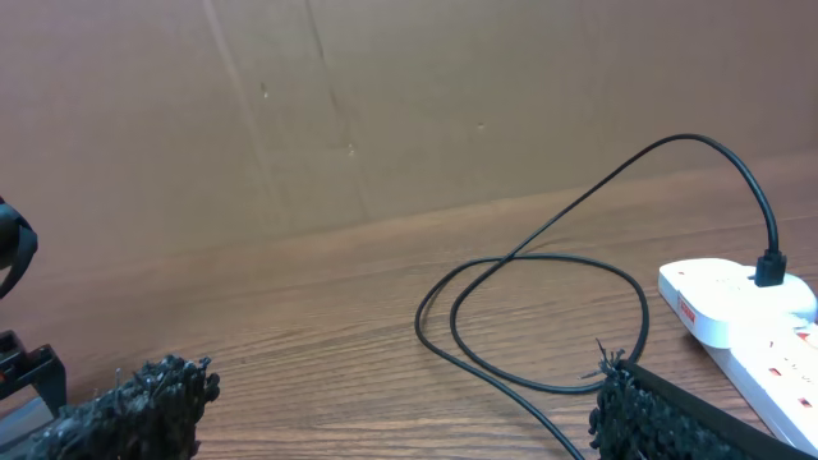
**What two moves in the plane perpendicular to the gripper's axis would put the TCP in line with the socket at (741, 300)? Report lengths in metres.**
right 0.213 / down 0.080

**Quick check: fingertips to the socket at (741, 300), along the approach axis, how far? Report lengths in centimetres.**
14.9

